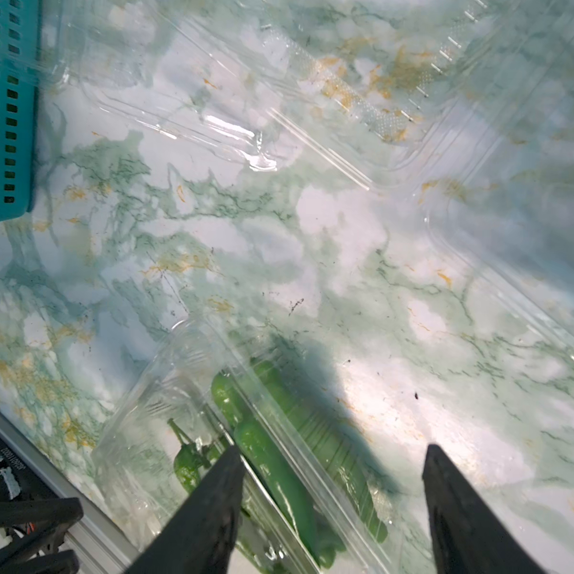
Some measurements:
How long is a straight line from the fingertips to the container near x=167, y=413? 8.1 inches
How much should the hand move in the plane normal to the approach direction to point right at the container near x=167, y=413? left 4.8 inches, then down 4.4 inches
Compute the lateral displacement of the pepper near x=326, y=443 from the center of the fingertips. right 0.1 inches
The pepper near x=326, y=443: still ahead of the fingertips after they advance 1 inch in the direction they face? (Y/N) Y
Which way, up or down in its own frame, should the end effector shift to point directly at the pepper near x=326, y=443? down
